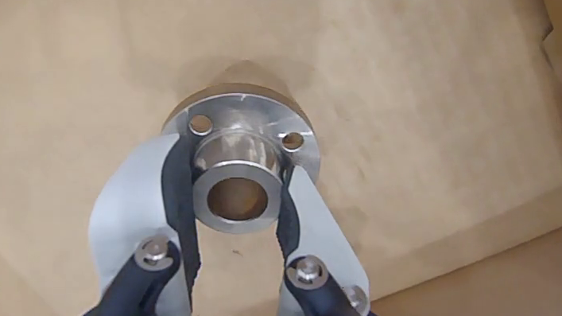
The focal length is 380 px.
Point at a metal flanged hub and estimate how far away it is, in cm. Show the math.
Position in the image: (249, 133)
Endpoints: (193, 174), (312, 128)
Apparent span = √((312 − 193)² + (174 − 128)²) = 128 px
Physical span ≈ 4.2 cm
Distance from the camera = focal length × physical span / apparent span = 380 × 4.2 / 128 = 12.5 cm
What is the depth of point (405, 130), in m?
0.134
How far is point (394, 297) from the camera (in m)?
0.160
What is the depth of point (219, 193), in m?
0.124
